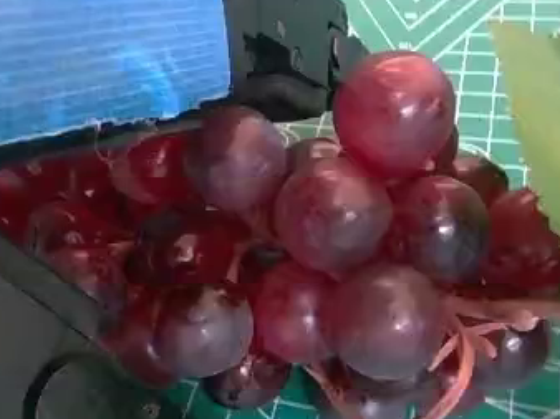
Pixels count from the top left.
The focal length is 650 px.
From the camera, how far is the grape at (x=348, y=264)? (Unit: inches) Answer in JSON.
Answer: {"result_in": 4.1}
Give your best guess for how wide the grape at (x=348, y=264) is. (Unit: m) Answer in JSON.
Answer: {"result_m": 0.019}
